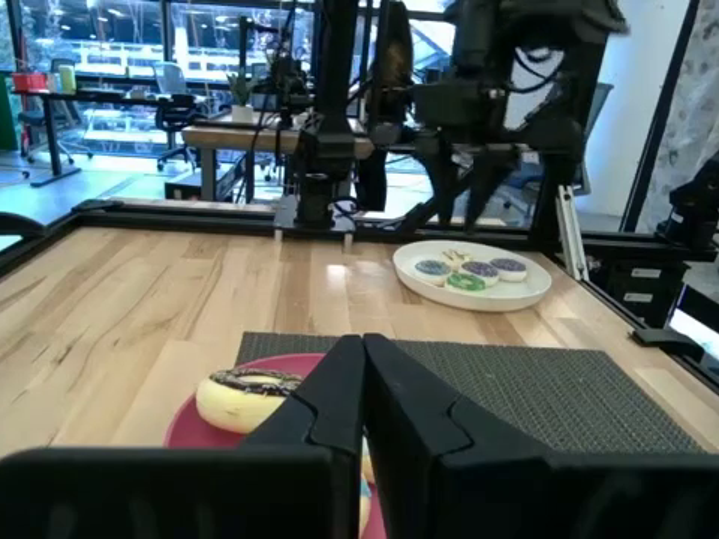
Camera distance of the point at 173,306? (in meters) Number only.
0.51
How far from the camera would you say the point at 668,81 is? (in meters) Number only.
3.67
Say whether the point at 69,113 sits closer to the lens than the point at 421,448 does. Return a boolean.
false
From where the camera stands, is the point at 682,98 or the point at 30,430 closer?
point at 30,430
How far does the point at 421,448 sit from the point at 659,144? (in meters) Number only.
4.40
If I'm looking through this camera, how far away is the point at 659,144? (in meters) Number only.
3.76
So how far is the point at 69,113 from the point at 668,81? (in meters) Number only.
4.54
